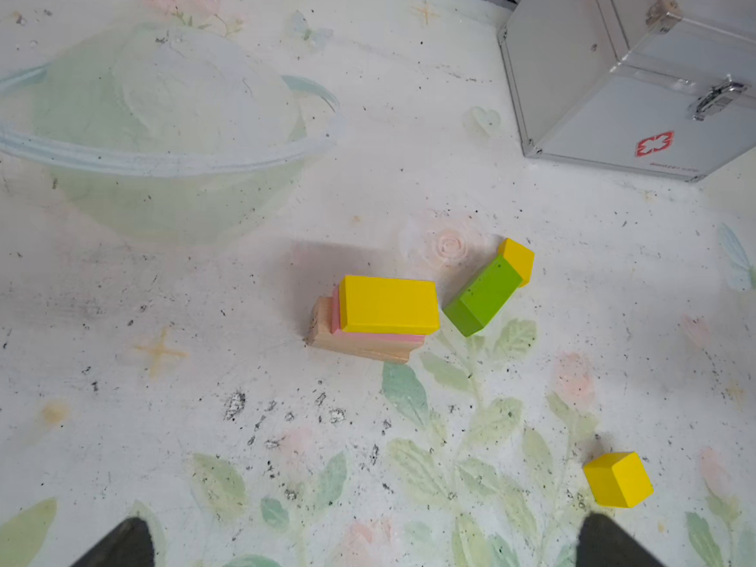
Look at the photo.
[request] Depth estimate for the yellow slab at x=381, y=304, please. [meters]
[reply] Maybe 0.266 m.
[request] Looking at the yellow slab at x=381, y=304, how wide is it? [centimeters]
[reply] The yellow slab at x=381, y=304: about 3.2 cm.
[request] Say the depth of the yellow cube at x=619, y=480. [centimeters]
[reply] It's about 33.0 cm away.
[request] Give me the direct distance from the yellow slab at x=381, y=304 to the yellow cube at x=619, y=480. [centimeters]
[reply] 23.1 cm or so.
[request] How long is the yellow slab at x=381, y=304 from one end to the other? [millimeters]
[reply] Maybe 63 mm.
